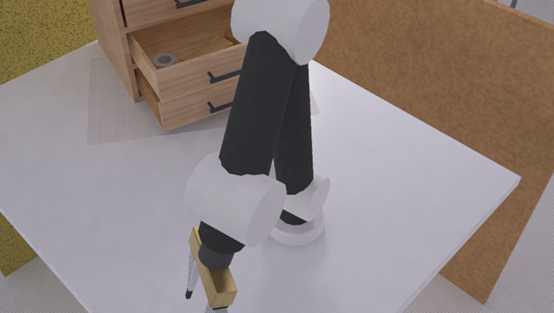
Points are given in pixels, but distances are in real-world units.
| range the spot at pixel (x=258, y=3) to the spot at pixel (x=262, y=207) | 0.8 ft |
| the spot at pixel (x=315, y=126) distance from lens | 4.4 ft |
| closer: the spot at pixel (x=159, y=30) or the spot at pixel (x=262, y=207) | The spot at pixel (x=262, y=207) |
| Euclidean distance the spot at pixel (x=159, y=30) to the spot at pixel (x=156, y=104) | 0.8 ft |
| the spot at pixel (x=335, y=0) camera depth | 5.7 ft |
